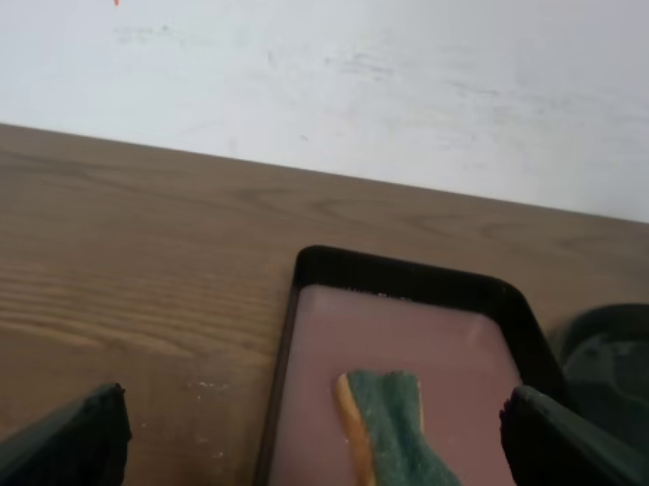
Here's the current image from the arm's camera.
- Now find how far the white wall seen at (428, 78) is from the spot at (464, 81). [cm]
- About 4.6 cm apart.
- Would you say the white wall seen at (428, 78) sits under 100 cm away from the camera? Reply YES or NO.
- YES
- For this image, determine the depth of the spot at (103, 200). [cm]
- 45.9 cm.
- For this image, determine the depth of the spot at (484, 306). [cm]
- That's 39.3 cm.
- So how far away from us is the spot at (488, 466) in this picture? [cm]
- 27.2 cm or so.
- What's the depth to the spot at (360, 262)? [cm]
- I'd estimate 38.3 cm.
